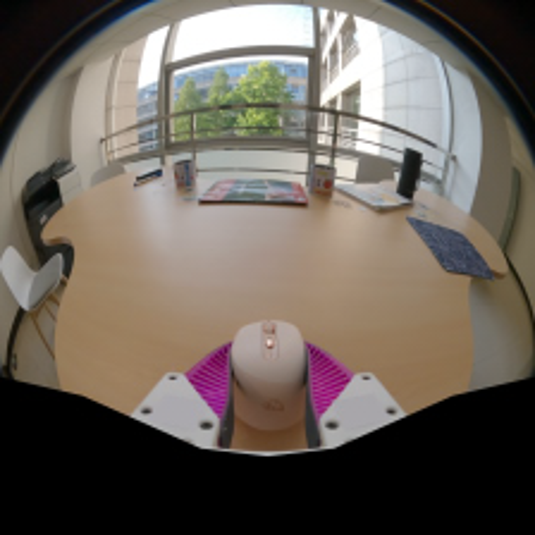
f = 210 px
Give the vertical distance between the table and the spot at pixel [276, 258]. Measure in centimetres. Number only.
0
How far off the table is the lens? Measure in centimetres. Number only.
20
